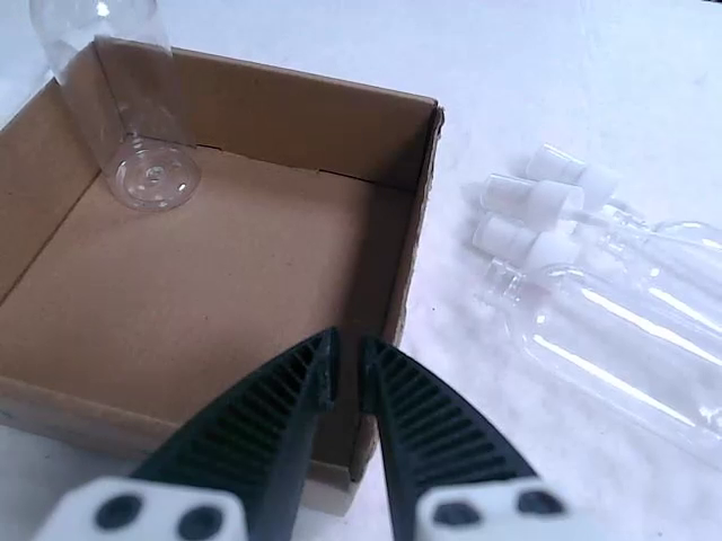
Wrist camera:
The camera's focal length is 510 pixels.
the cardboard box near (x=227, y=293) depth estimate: 0.211 meters.
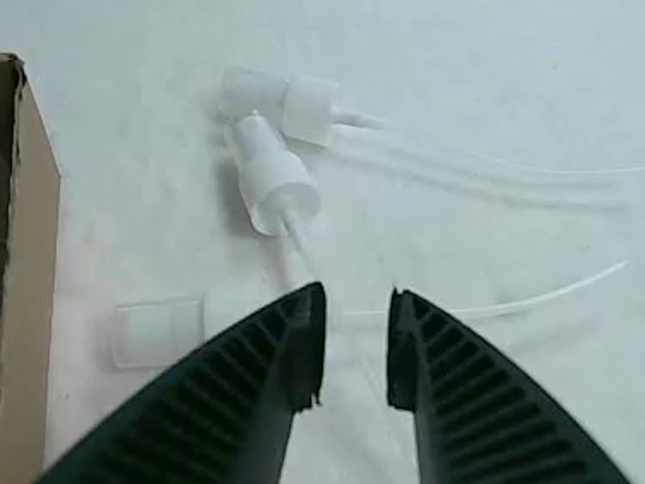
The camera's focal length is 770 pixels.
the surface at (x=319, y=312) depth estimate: 0.137 meters.
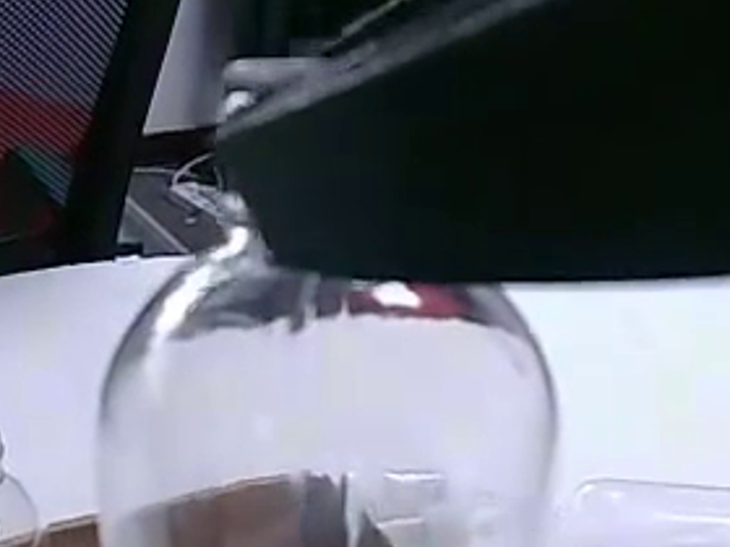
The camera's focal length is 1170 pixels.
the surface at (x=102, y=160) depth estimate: 0.729 meters.
